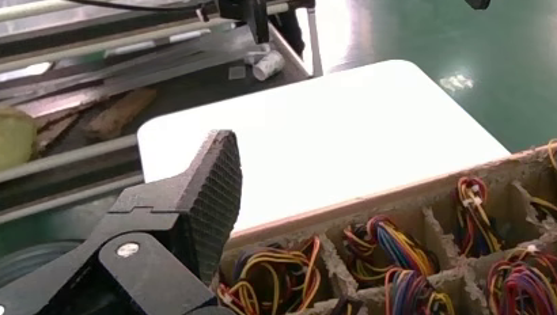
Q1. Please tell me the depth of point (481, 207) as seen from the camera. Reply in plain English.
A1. That's 485 mm.

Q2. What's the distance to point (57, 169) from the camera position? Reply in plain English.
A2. That's 1422 mm.

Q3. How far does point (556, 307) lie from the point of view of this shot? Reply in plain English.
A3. I'd say 418 mm.

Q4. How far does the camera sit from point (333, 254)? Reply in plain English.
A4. Roughly 497 mm from the viewpoint.

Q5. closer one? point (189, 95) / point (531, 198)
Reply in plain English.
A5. Point (531, 198), I think.

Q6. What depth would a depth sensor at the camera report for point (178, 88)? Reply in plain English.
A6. I'd estimate 1722 mm.

